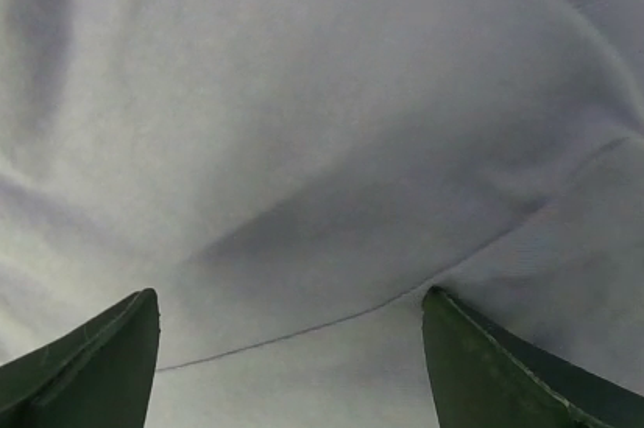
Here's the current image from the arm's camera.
Q1. How far are the pincers' tips from the fabric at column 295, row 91?
A1. 0.051 meters from the fingertips.

